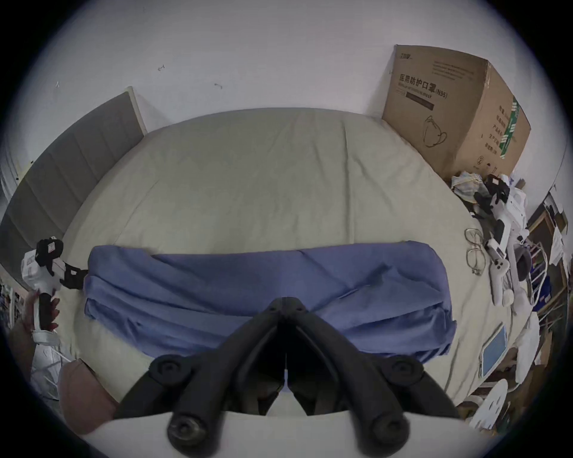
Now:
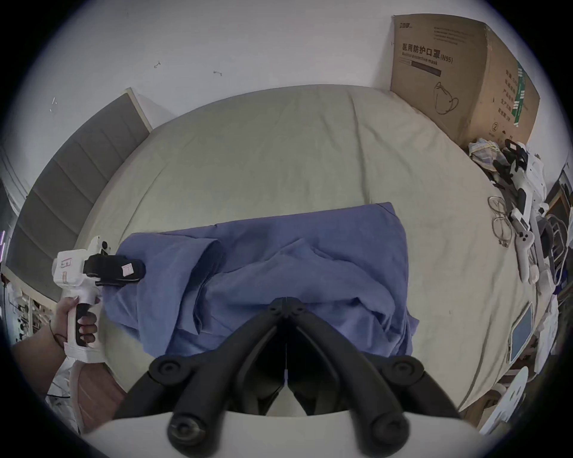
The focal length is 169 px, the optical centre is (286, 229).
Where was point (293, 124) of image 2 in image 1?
[286, 152]
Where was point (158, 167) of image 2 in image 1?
[151, 178]
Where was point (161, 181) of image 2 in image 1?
[154, 194]
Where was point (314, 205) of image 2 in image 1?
[300, 238]
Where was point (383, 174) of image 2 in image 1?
[366, 211]
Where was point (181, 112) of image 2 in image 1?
[178, 120]
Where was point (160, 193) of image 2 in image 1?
[153, 207]
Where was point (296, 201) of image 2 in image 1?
[285, 234]
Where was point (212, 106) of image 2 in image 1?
[209, 118]
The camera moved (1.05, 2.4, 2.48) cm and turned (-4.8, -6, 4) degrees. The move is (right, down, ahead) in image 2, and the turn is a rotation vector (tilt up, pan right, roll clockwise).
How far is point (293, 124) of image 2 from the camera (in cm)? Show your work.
In image 1: (286, 152)
Lens distortion: too large to triangulate
Estimated depth ≈ 37.5 cm
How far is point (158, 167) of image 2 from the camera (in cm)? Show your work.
In image 1: (151, 178)
Lens distortion: too large to triangulate
Estimated depth ≈ 38.6 cm
